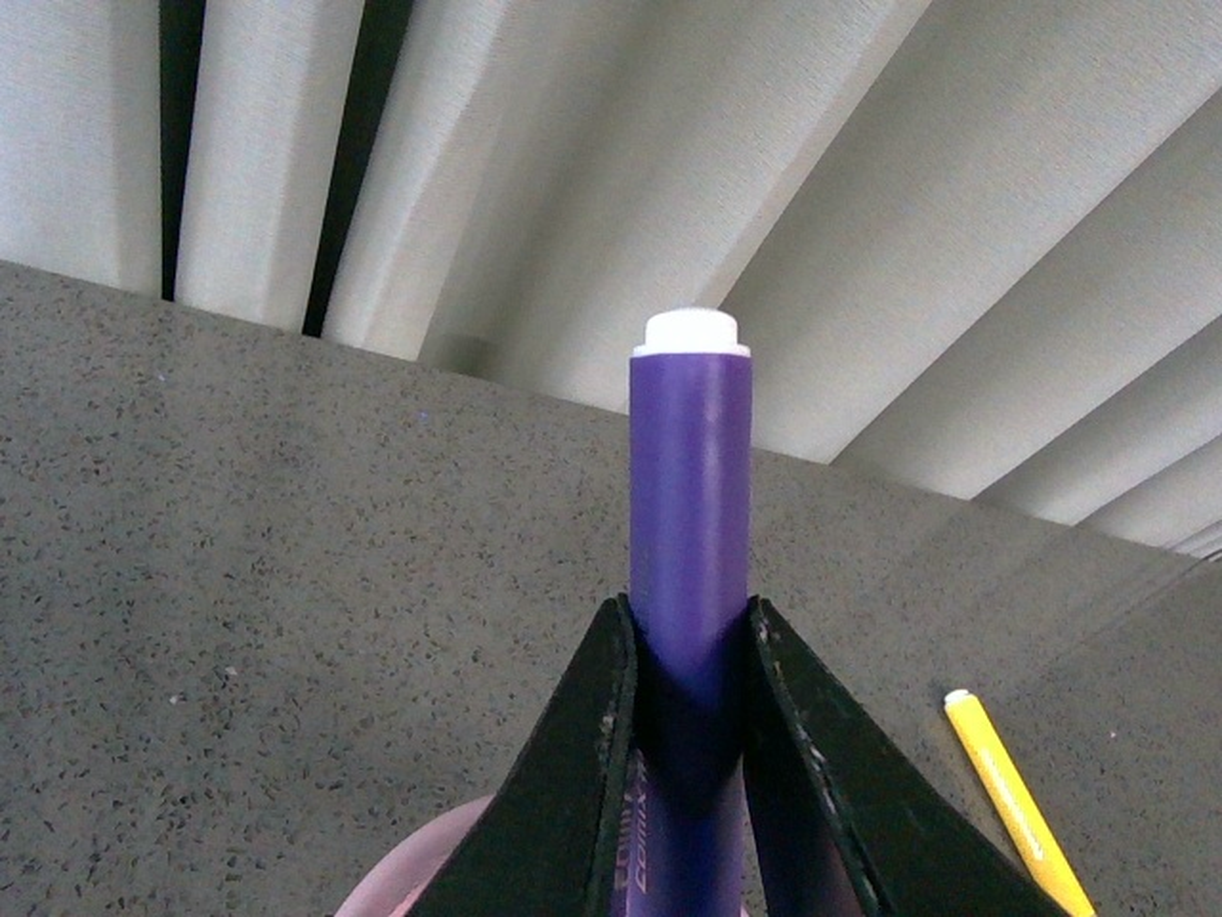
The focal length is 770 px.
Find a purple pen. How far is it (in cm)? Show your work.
Pixel: (690, 411)
Endpoints: (632, 611), (743, 614)
Apparent size = √((743 − 632)² + (614 − 611)²) = 111 px
Physical size ≈ 1.3 cm
Distance = focal length × physical size / apparent size = 770 × 1.3 / 111 = 9.0 cm
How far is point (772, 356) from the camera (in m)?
0.429
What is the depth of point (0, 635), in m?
0.208
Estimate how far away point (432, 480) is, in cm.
31.8
